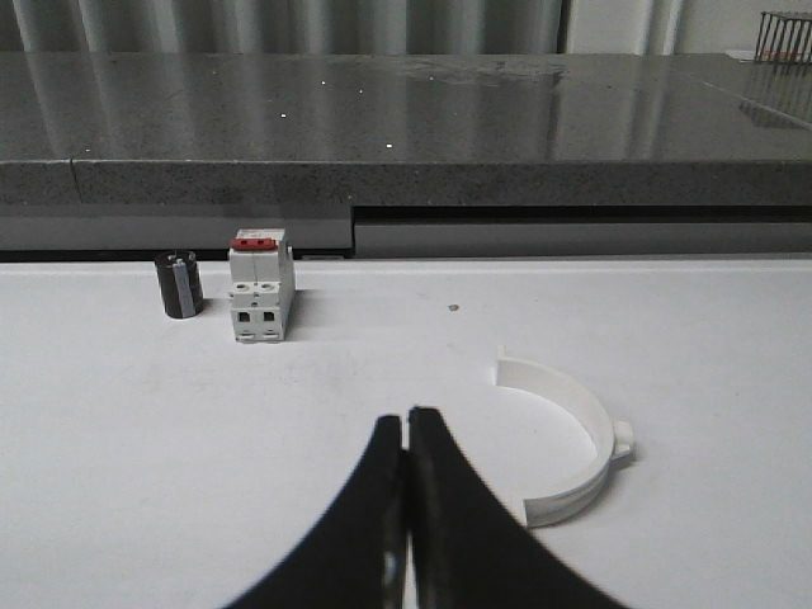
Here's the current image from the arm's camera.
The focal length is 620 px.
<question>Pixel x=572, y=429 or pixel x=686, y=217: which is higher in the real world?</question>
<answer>pixel x=686, y=217</answer>
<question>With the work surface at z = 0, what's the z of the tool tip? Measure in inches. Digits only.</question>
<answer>6.9</answer>
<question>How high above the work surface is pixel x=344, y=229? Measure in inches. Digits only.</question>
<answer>1.1</answer>
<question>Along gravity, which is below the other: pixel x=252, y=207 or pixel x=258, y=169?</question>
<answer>pixel x=252, y=207</answer>
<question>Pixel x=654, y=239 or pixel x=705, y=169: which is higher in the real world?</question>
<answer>pixel x=705, y=169</answer>
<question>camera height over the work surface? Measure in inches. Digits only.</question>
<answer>10.2</answer>
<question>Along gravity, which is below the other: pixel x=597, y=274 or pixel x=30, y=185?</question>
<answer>pixel x=597, y=274</answer>
